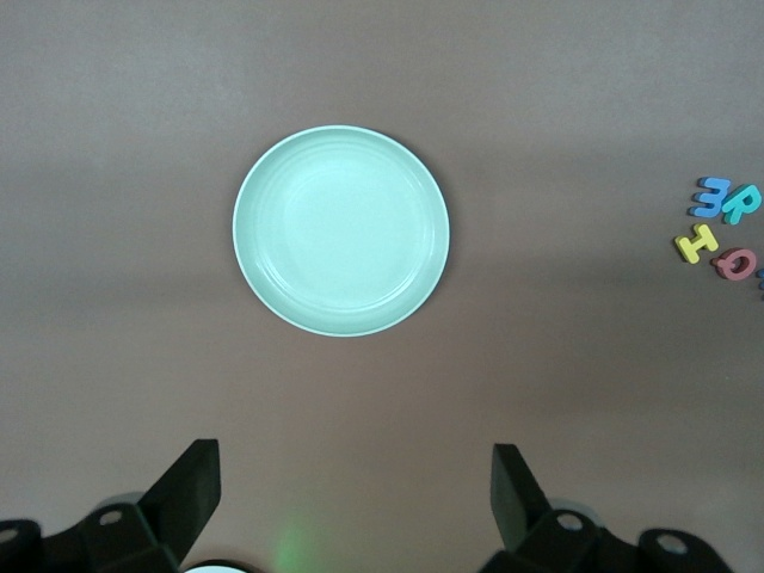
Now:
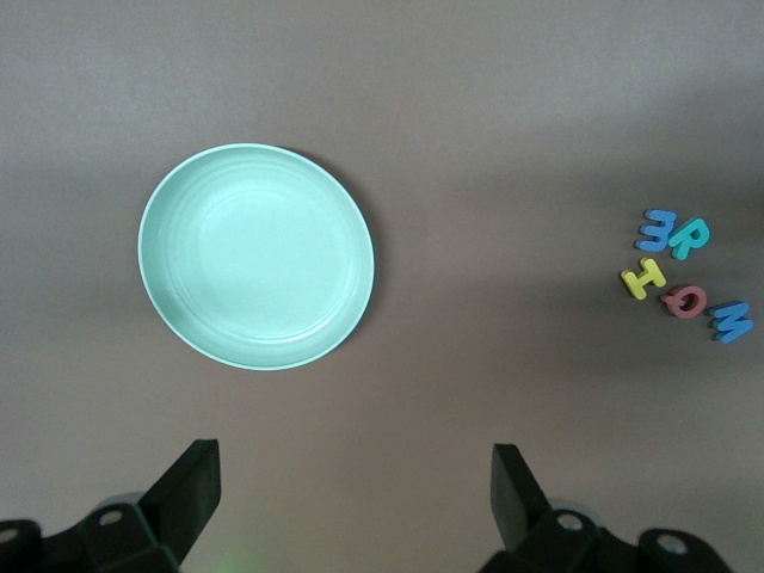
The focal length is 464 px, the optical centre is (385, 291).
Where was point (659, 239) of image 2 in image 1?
[713, 205]
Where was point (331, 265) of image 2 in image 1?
[406, 238]
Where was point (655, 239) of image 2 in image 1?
[709, 205]
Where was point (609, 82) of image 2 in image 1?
[669, 58]
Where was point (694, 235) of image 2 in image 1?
[746, 201]
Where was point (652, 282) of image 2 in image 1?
[705, 246]
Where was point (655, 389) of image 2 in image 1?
[705, 349]
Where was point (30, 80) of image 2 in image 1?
[134, 73]
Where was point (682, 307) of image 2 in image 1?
[733, 270]
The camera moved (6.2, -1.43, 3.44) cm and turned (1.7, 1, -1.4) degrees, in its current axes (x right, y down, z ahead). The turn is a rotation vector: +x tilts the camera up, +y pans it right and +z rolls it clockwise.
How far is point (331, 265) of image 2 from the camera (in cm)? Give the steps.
Same point in image 1: (406, 238)
Lens distortion: small
Without the rotation = (406, 238) rotated by (-1.7, -1, 1.4) degrees = (399, 252)
Disparity in x = 399 - 331 = 68 px
Pixels from centre = 399 - 385 = 14 px
Depth = (focal length * move right - pixels from centre * move ahead) / disparity = (464 * 6.2 - 14 * 3.44) / 68 = (2876.8 - 48.16) / 68 = 2828.64 / 68 = 41.6 cm
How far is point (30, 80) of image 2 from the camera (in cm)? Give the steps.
Same point in image 1: (134, 73)
Lens distortion: small
Without the rotation = (134, 73) rotated by (-1.7, -1, 1.4) degrees = (132, 82)
Disparity in x = 132 - 30 = 102 px
Pixels from centre = 132 - 385 = -253 px
Depth = (focal length * move right - pixels from centre * move ahead) / disparity = (464 * 6.2 - (-253) * 3.44) / 102 = (2876.8 - (-870.32)) / 102 = 3747.12 / 102 = 36.7 cm
